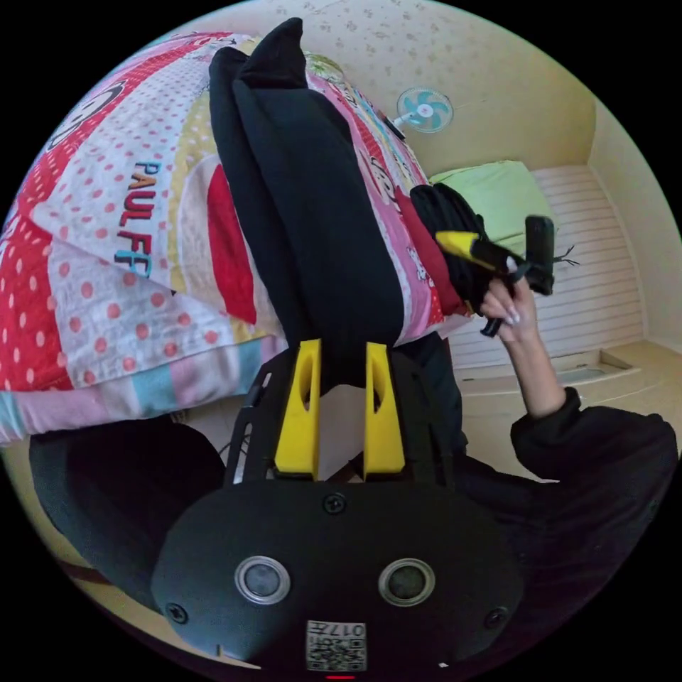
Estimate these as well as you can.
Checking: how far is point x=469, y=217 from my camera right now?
37.2 centimeters
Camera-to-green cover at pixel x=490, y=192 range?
117.2 centimeters
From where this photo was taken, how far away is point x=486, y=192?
119.2 centimeters
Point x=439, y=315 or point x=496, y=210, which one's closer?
Point x=439, y=315
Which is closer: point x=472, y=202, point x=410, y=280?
Point x=410, y=280
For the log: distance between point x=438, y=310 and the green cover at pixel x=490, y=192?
182.7 centimeters
